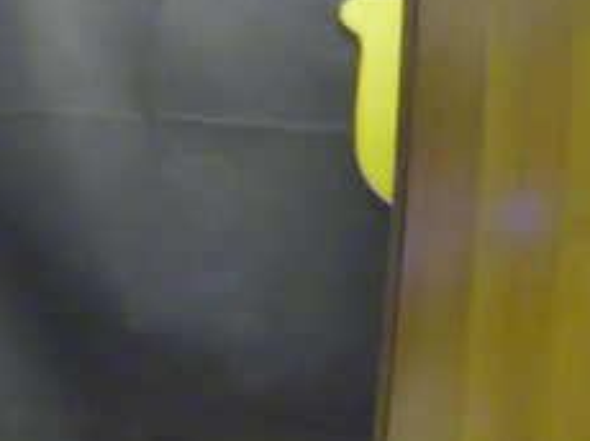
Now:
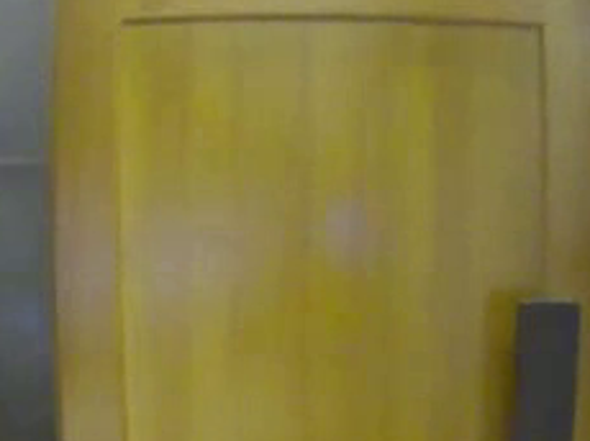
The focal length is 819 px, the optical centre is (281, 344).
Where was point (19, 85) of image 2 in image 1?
[249, 44]
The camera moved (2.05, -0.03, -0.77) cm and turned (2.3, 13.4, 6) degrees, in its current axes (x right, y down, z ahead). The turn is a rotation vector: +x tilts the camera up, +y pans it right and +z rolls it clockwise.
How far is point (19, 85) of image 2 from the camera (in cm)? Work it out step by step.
In image 1: (249, 44)
Lens distortion: too large to triangulate
Estimated depth ≈ 85.1 cm
